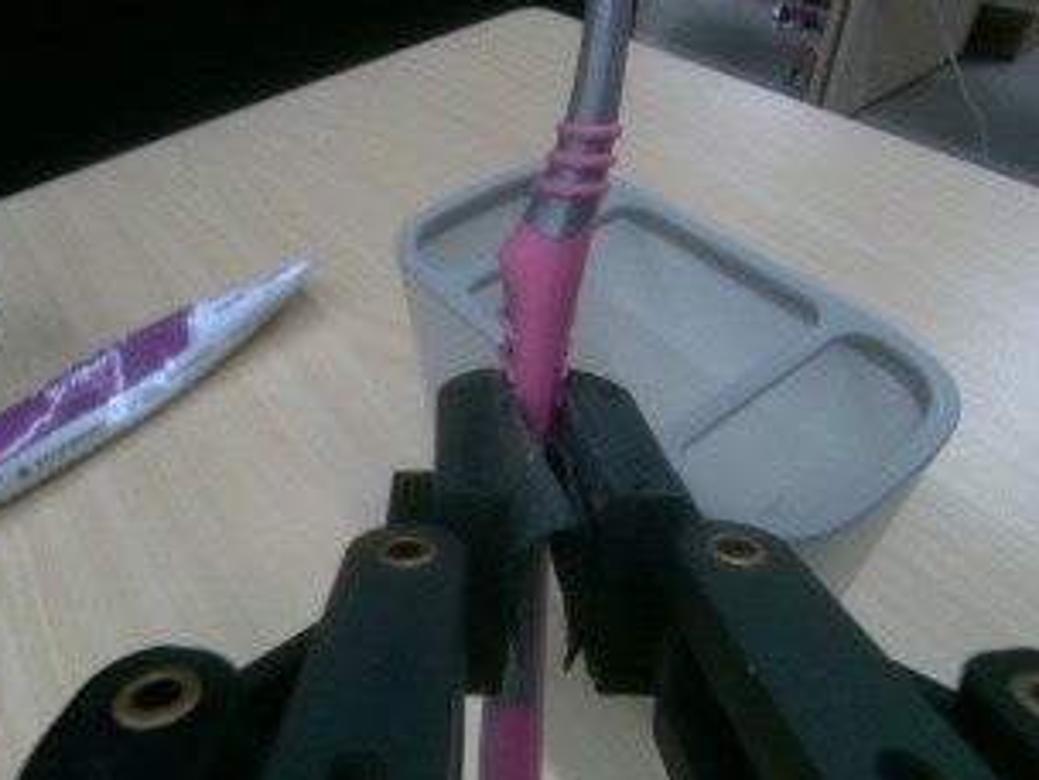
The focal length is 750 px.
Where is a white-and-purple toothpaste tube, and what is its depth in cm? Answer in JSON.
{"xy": [141, 371], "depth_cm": 33.2}
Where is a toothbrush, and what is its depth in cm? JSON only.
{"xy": [545, 248], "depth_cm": 9.1}
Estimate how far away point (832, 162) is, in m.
0.44
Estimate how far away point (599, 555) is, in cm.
7.6
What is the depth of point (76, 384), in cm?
32.0
